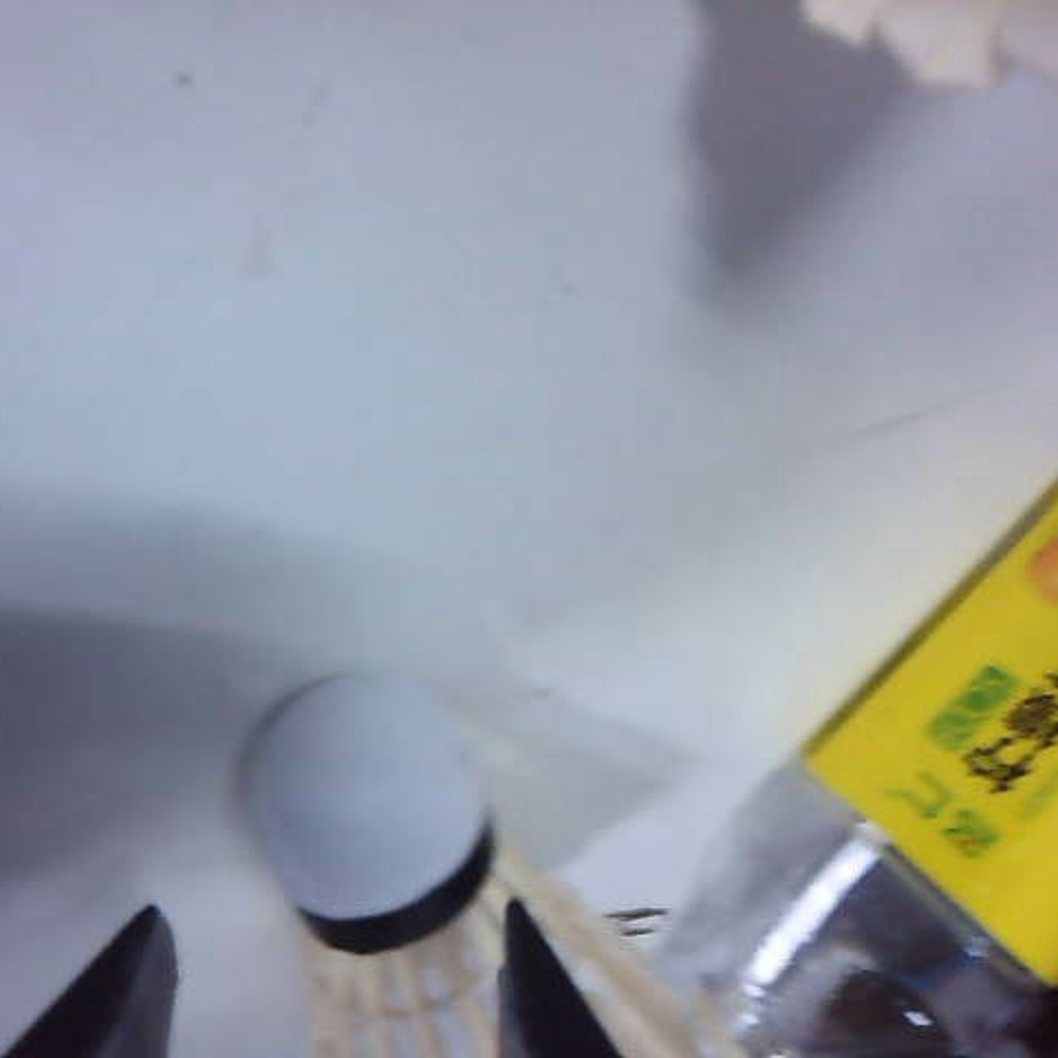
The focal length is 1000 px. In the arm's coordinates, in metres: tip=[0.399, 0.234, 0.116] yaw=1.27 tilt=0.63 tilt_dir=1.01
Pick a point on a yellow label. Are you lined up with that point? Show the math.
Yellow label: at (981, 748)
Spot straight below the gripper: (204, 697)
Gap right in the picture ≈ 0.131 m
Gap up in the picture ≈ -0.065 m
Picture right, in the arm's axes = (cos(yaw), sin(yaw)) = (cos(1.27), sin(1.27)) = (0.296, 0.955)
Picture up, in the arm's axes = (-sin(yaw), cos(yaw)) = (-0.955, 0.296)
Move = gap right · picture right + gap up · picture up = 0.131 · (0.296, 0.955) + (-0.065) · (-0.955, 0.296) = (0.101, 0.106) m
Goal = tip + move = (0.399, 0.234) + (0.101, 0.106) = (0.500, 0.340) m
Distance to move = √(0.101² + 0.106²) = 0.146 m
Lined up (within 0.02 m)? 0.146 ≥ 0.02, so no
